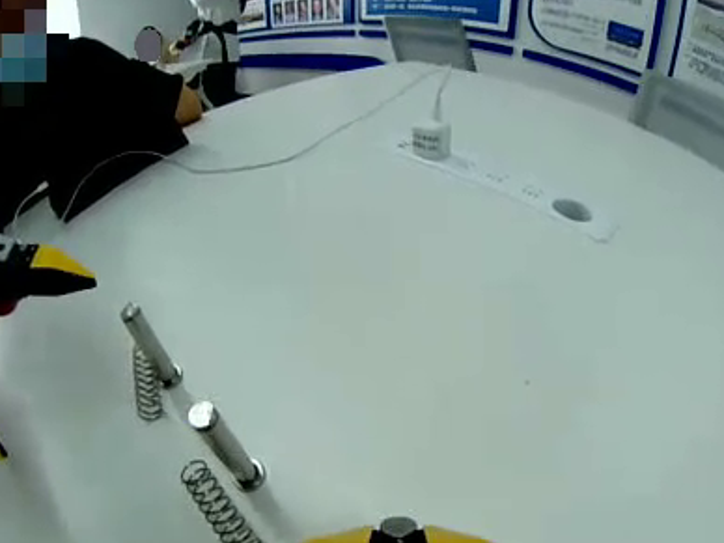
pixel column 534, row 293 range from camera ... 252 millimeters.
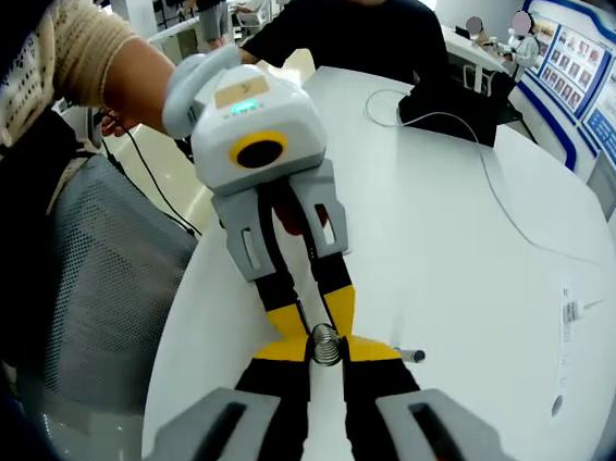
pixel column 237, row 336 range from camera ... 206 millimeters.
